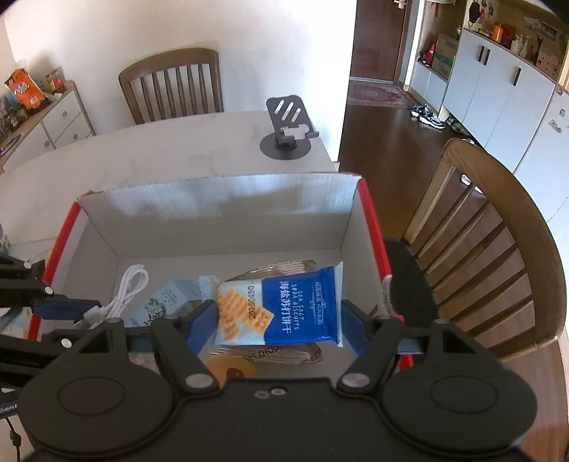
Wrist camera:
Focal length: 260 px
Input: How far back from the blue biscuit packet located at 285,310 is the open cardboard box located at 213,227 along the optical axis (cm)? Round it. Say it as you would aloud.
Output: Twelve centimetres.
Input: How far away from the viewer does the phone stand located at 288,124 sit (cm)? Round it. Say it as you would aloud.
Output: Thirty-six centimetres.
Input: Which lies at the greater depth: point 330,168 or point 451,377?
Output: Point 330,168.
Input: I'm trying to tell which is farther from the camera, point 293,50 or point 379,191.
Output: Point 379,191.
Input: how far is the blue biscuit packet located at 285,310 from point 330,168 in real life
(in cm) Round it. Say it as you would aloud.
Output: Thirty centimetres.
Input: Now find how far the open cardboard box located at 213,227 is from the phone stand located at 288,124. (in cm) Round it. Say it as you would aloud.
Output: Twenty centimetres.
